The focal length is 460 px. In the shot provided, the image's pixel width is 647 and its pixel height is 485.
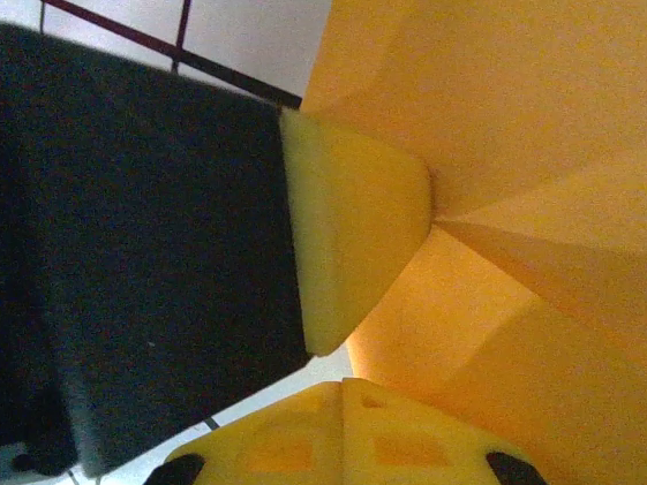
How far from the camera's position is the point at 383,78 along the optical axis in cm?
9.3

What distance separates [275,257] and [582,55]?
0.190 feet

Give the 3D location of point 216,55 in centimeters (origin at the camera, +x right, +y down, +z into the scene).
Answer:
(-3.0, -5.2, 12.5)

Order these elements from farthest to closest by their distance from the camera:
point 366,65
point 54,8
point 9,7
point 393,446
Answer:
point 9,7
point 54,8
point 366,65
point 393,446

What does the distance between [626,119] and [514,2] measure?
1.07 inches

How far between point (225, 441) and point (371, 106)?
6.9 cm

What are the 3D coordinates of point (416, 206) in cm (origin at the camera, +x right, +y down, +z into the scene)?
(1.7, -0.7, 8.2)

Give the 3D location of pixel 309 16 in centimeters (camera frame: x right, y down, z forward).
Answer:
(-0.3, -5.2, 10.3)

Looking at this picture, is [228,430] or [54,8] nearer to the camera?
[228,430]

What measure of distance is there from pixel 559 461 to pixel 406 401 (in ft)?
0.093

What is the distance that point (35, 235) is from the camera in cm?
5.2

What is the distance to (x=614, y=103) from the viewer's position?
0.225 ft

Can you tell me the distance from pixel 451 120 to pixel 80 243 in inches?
2.58

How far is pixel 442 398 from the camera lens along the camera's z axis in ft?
0.298

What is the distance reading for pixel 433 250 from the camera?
0.090 metres

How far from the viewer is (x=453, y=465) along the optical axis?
60mm

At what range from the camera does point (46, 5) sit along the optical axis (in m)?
0.187

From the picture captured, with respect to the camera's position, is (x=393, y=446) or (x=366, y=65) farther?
(x=366, y=65)

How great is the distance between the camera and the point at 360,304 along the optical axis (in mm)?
68

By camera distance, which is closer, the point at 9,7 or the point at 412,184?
the point at 412,184

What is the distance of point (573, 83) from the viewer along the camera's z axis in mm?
72

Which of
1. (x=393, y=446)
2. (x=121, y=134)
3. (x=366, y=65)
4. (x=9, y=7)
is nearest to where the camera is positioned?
(x=121, y=134)

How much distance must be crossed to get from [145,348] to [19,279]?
0.017 meters
